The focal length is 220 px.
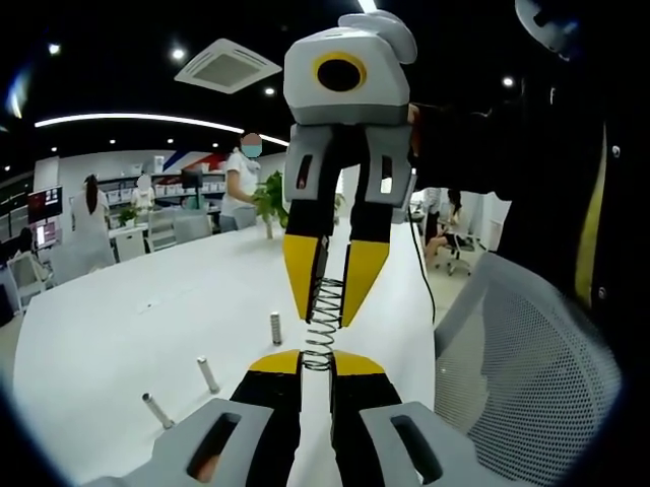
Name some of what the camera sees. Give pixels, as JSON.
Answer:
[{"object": "spring", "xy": [317, 350]}]

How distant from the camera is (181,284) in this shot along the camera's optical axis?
1.726ft

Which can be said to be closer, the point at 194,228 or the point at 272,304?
the point at 272,304

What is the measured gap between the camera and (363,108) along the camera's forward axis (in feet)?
0.353

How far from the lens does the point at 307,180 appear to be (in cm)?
12.7

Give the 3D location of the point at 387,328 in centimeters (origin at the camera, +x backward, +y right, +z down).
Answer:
(-36.0, 12.3, 13.7)

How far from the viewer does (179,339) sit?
0.985 ft

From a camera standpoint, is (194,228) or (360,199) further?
(194,228)

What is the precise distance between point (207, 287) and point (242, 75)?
8.475 ft

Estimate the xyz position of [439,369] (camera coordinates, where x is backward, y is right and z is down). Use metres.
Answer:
(-0.266, 0.191, 0.187)

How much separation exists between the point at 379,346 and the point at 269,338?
18.1 cm

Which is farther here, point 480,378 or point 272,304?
point 272,304

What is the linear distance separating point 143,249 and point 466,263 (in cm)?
468.5

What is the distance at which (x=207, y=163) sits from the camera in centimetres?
510.6

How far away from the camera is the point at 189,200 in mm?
3466

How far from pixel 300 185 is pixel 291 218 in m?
0.022

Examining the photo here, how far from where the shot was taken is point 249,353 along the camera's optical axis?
293 mm

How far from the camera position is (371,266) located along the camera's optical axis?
0.107m
